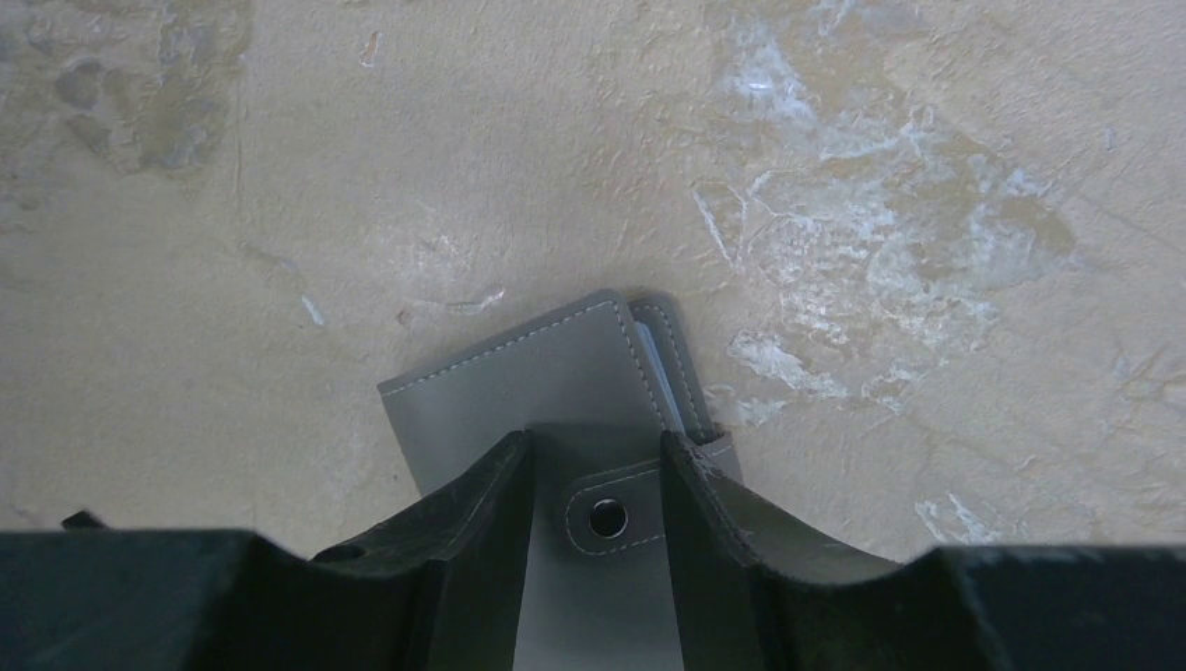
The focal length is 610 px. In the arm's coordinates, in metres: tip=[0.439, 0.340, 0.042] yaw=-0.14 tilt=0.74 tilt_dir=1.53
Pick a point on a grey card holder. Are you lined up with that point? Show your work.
Grey card holder: pixel (582, 378)
Spot straight below the gripper: (596, 451)
Error right in the picture ≈ -0.004 m
Error up in the picture ≈ 0.018 m
Picture right, in the arm's axes = (cos(yaw), sin(yaw)) = (cos(-0.14), sin(-0.14)) = (0.990, -0.140)
Picture up, in the arm's axes = (-sin(yaw), cos(yaw)) = (0.140, 0.990)
Move = error right · picture right + error up · picture up = -0.004 · (0.990, -0.140) + 0.018 · (0.140, 0.990) = (-0.001, 0.018) m
Goal = tip + move = (0.439, 0.340) + (-0.001, 0.018) = (0.438, 0.358) m
Distance to move = √((-0.001)² + 0.018²) = 0.018 m
Lined up (within 0.02 m)? 0.018 < 0.02, so yes
